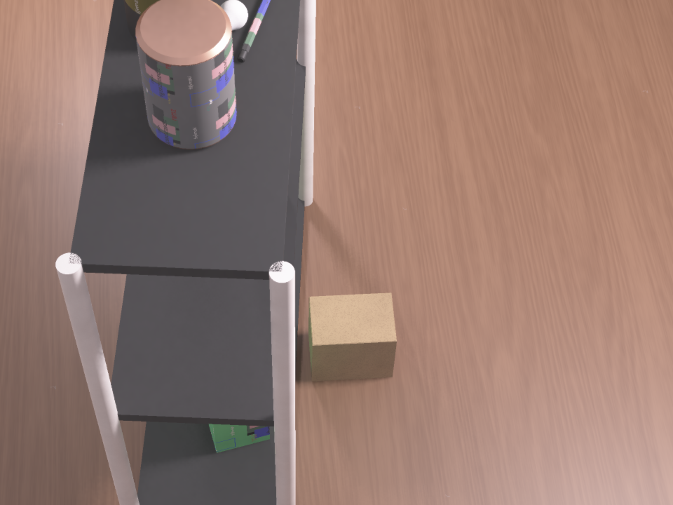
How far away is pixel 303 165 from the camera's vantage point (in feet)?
5.42

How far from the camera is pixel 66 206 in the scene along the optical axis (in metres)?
1.72

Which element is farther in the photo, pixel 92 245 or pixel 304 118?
pixel 304 118

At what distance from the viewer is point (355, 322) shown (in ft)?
5.02

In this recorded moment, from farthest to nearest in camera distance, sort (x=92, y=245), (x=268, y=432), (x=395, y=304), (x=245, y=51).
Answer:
(x=395, y=304) > (x=268, y=432) > (x=245, y=51) > (x=92, y=245)

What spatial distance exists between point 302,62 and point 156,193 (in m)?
0.46

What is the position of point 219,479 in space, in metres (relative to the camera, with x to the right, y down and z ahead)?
(-0.130, 0.251, 1.497)

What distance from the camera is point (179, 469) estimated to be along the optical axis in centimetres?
150.3

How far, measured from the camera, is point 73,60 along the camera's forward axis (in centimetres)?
185.3

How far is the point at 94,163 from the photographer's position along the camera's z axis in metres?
1.10

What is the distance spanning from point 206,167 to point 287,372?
0.19m

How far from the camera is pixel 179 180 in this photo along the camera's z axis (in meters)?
1.10

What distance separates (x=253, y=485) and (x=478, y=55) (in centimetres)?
71.4

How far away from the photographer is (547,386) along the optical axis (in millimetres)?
1586

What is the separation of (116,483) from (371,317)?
35.0cm

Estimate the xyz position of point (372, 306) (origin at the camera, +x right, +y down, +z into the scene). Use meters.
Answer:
(0.041, 0.062, 1.543)

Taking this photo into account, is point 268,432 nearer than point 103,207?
No

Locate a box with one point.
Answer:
(351, 337)
